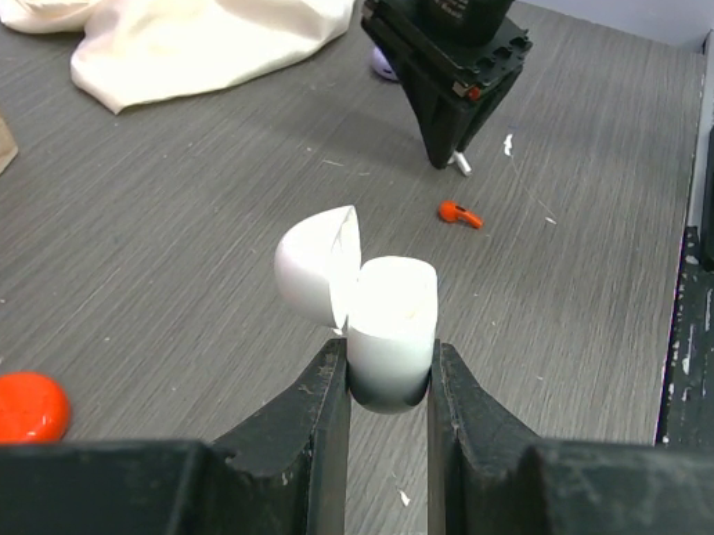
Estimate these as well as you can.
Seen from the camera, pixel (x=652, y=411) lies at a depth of 0.296 m.
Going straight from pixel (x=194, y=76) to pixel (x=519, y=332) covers 0.340 m.
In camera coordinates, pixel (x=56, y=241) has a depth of 0.359 m.
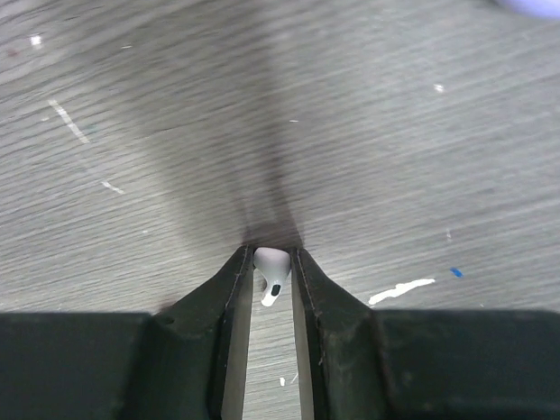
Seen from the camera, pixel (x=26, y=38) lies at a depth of 0.103 m.
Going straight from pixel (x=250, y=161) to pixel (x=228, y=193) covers 0.016 m.
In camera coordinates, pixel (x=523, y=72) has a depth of 0.112 m.
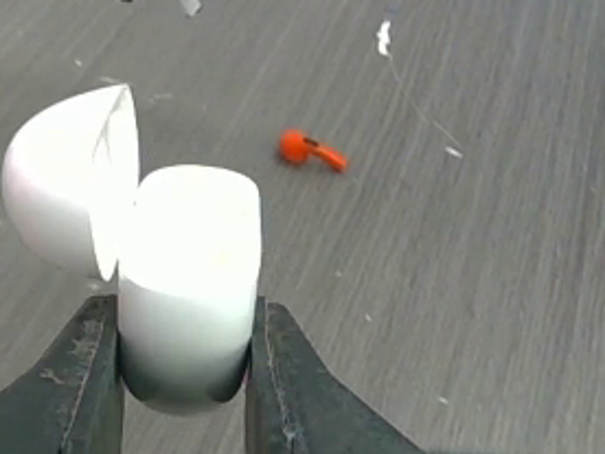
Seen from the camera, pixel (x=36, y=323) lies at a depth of 0.327 m.
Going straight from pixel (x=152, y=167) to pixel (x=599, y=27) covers 0.275 m.
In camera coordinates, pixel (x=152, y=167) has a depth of 0.391 m.
